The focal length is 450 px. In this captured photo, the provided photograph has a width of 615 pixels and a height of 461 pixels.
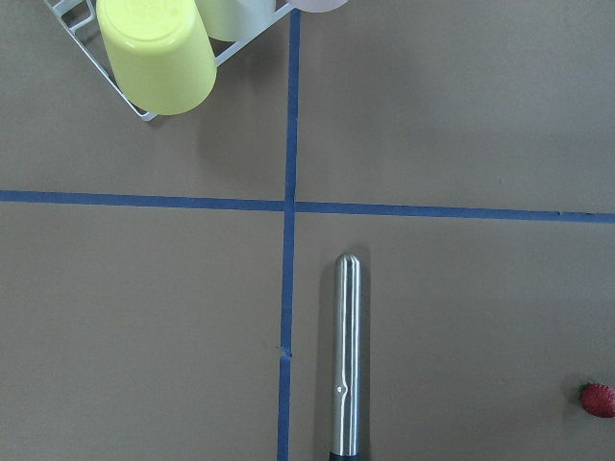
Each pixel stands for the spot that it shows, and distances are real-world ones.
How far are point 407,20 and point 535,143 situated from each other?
0.575ft

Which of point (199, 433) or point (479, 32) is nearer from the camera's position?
point (199, 433)

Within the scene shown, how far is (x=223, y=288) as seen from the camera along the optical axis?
406 mm

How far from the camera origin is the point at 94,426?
388mm

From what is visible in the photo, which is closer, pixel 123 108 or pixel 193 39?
pixel 193 39

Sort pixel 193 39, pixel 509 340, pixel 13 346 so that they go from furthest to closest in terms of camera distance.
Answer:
pixel 509 340 > pixel 13 346 > pixel 193 39

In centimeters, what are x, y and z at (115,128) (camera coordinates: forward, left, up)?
(41.0, 17.6, 9.6)

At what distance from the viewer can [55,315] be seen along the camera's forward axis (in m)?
0.393

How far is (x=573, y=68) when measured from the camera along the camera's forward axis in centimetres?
45.1

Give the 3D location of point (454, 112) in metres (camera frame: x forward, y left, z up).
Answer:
(0.437, -0.143, 0.118)

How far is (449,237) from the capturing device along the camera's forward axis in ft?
1.402

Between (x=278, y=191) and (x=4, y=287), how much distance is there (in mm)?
256

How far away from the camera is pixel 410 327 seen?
418mm

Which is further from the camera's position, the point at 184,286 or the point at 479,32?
the point at 479,32

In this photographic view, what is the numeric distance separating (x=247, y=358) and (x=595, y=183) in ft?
1.244

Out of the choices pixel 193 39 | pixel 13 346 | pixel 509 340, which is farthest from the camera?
pixel 509 340

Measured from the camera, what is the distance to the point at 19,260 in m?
0.394

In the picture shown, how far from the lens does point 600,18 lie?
458 mm

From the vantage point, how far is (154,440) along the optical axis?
39.1cm

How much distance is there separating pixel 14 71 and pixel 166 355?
294mm

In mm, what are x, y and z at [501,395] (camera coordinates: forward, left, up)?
(419, -181, -152)

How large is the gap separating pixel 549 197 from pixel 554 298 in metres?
0.098

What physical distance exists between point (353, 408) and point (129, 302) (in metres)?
0.220
